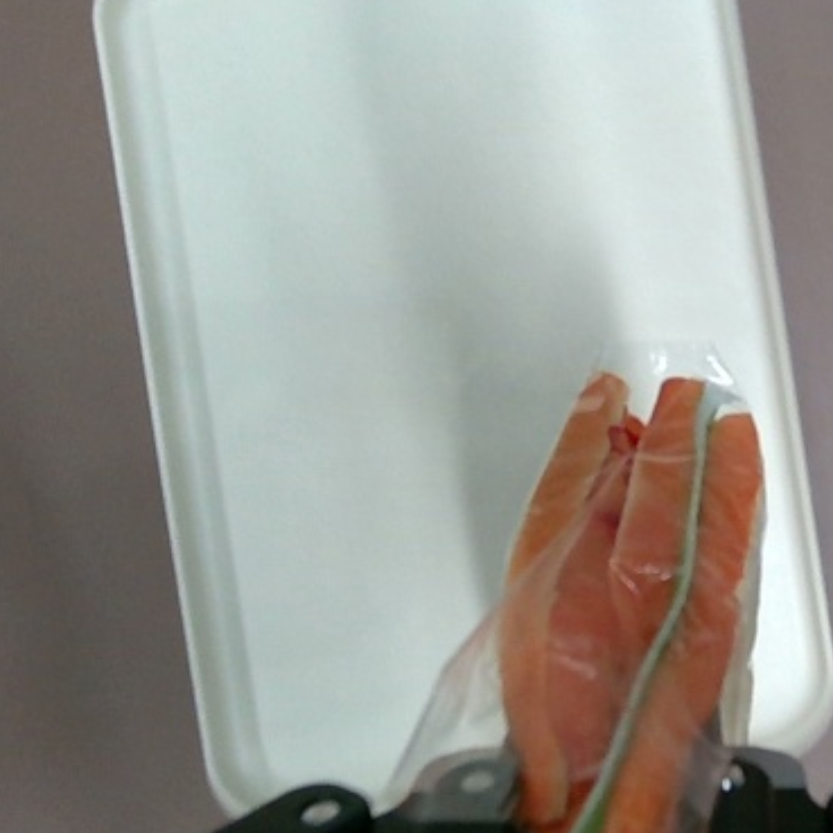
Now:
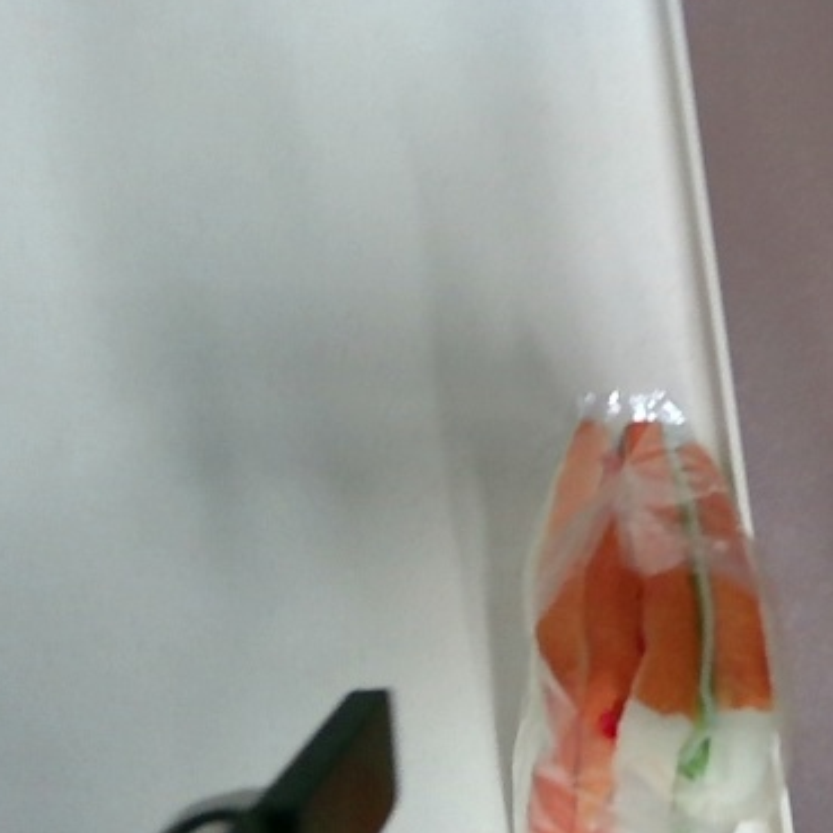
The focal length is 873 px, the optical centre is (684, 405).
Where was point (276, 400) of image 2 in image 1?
[472, 299]
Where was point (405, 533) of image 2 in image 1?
[559, 388]
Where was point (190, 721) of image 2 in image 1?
[422, 512]
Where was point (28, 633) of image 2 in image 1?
[320, 453]
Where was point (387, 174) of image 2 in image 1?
[541, 144]
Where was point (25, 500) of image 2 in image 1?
[316, 367]
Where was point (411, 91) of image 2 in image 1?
[557, 86]
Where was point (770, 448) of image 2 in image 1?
[810, 329]
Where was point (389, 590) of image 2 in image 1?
[549, 427]
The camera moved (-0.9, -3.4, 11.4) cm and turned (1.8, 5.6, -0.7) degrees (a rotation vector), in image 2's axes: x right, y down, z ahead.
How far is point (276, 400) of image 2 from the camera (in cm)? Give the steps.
Match in image 1: (472, 299)
Lens distortion: small
With the camera's turn undone = (472, 299) rotated by (-1.8, -5.6, 0.7) degrees = (381, 321)
Shift in x = 381 - 276 = 105 px
Pixels from centre = 381 - 684 = -303 px
Depth = (focal length * move right - pixels from centre * move ahead) / shift = (873 * (-0.9) - (-303) * 11.4) / 105 = (-785.7 - (-3454.2)) / 105 = 2668.5 / 105 = 25.4 cm
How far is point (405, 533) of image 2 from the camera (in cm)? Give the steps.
Match in image 1: (559, 388)
Lens distortion: small
With the camera's turn undone = (559, 388) rotated by (-1.8, -5.6, 0.7) degrees = (470, 413)
Shift in y = 413 - 533 = -120 px
Pixels from centre = 413 - 405 = 8 px
Depth = (focal length * move down - pixels from centre * move ahead) / shift = (873 * (-3.4) - 8 * 11.4) / (-120) = (-2968.2 - 91.2) / (-120) = -3059.4 / (-120) = 25.5 cm
